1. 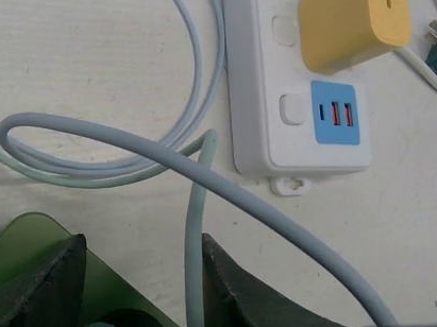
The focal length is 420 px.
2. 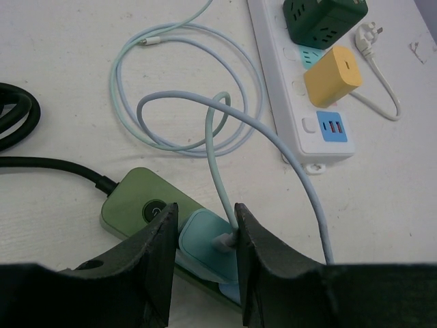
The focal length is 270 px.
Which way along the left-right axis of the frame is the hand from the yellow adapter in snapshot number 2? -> left
